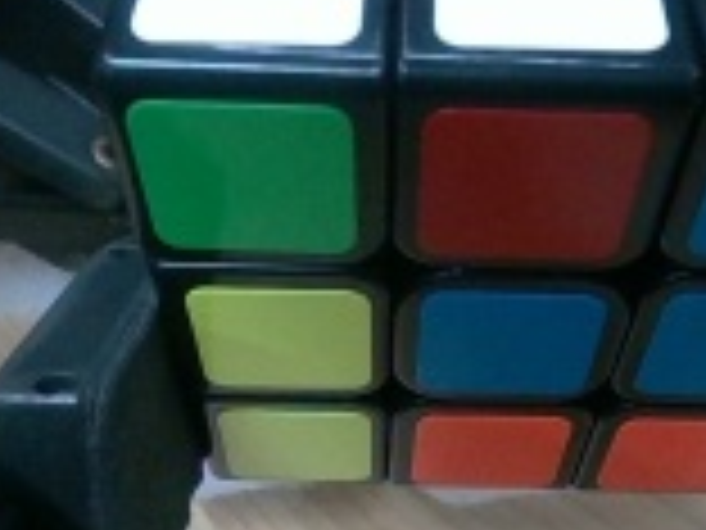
What distance separates the scrambled puzzle cube near (513, 138) from point (518, 423)? In centimeters, please. 3.4 centimeters
I wonder if point (346, 432) is further away from the camera than point (405, 514). No
So which is further, point (681, 419) or the scrambled puzzle cube near (513, 138)? Point (681, 419)
What's the distance from my viewpoint to point (545, 351)? In centimeters, please. 7.6 centimeters
Camera-to-point (518, 423) range? In centimeters, please. 8.5 centimeters
